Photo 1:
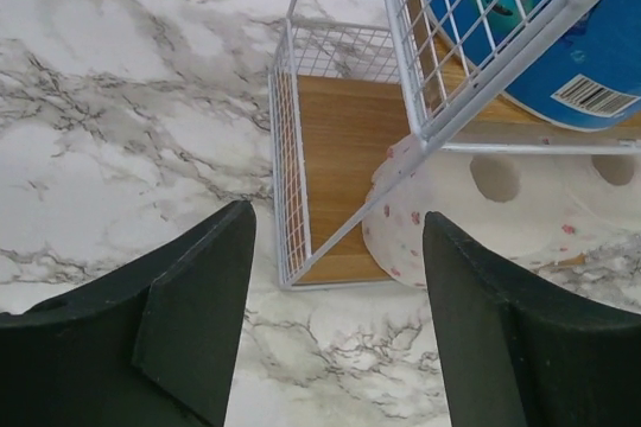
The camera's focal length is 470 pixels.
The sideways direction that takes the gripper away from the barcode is left.
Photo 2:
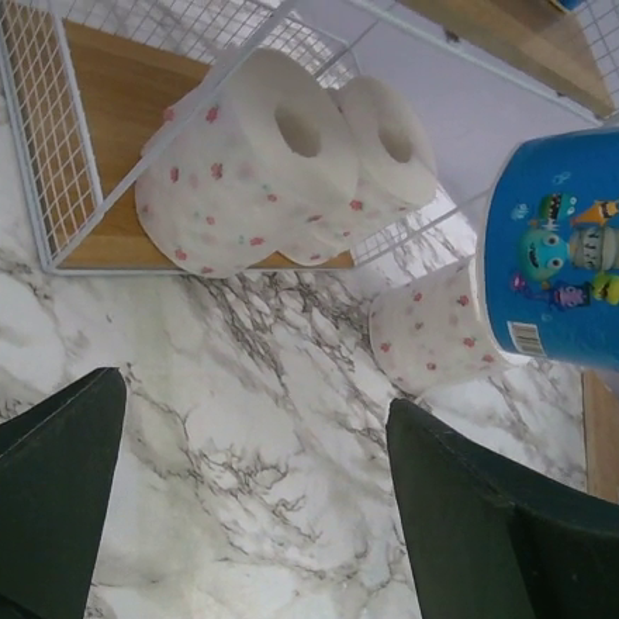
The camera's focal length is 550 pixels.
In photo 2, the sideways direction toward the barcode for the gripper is right.
